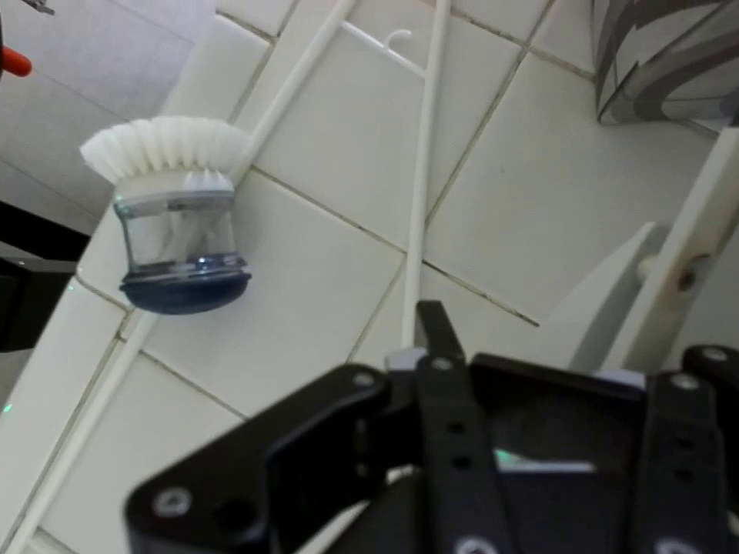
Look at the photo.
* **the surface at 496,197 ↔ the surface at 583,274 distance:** 5.3 cm
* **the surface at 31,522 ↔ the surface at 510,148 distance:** 31.3 cm
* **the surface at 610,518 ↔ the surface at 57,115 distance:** 145.8 cm
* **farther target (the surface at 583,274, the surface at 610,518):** the surface at 583,274
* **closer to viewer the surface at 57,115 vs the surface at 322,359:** the surface at 322,359
